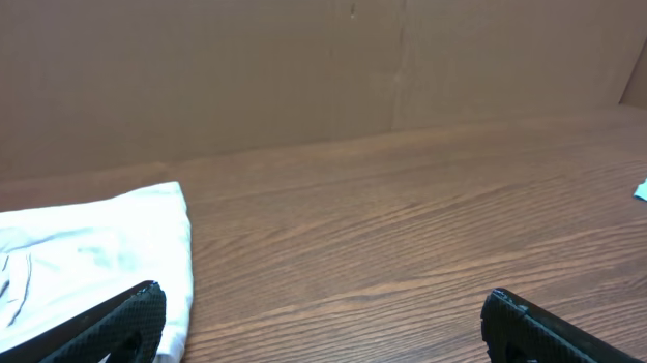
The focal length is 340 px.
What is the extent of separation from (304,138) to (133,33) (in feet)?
1.036

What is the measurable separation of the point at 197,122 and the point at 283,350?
0.420 metres

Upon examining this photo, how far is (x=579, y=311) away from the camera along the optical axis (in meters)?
0.300

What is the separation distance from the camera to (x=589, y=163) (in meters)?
0.564

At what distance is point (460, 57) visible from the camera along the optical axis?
0.660 meters

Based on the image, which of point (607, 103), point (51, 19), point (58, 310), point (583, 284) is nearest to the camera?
point (58, 310)

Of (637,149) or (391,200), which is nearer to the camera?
(391,200)

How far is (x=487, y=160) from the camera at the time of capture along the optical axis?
1.886 feet

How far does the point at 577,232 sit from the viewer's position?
40.1 centimetres

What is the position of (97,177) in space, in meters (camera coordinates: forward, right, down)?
(0.532, -0.358, -0.007)

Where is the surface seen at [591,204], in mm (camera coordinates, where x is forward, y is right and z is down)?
(455, 369, 31)

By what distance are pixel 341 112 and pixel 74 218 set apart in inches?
17.51

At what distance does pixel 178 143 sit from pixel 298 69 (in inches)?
9.47

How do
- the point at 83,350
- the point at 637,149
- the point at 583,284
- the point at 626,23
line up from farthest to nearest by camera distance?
1. the point at 626,23
2. the point at 637,149
3. the point at 583,284
4. the point at 83,350

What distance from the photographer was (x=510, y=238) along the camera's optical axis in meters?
0.392

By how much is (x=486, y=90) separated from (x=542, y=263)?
18.75 inches

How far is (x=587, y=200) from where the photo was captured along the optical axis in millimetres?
463

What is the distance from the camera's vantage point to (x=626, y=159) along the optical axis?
1.887 ft

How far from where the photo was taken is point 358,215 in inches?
17.10

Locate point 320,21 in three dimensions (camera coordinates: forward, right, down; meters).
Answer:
(0.547, -0.005, -0.262)

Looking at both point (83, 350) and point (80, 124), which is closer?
point (83, 350)

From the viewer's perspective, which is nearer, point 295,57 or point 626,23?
point 295,57

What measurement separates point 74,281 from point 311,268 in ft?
0.699
